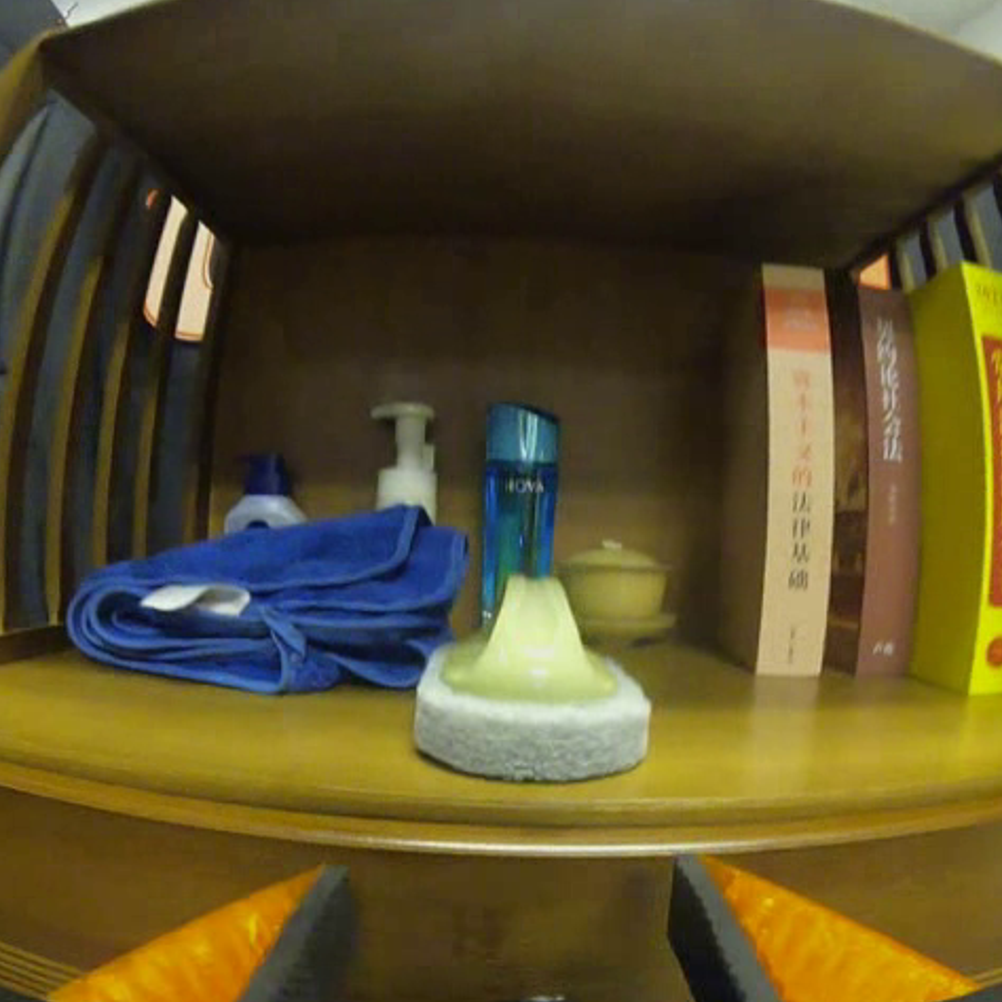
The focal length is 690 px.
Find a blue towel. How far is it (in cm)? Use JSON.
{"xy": [349, 580], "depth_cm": 32.3}
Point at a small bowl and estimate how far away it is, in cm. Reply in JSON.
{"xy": [614, 580], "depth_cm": 46.6}
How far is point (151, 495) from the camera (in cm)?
45.6
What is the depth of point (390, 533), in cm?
36.4
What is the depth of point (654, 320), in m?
0.538
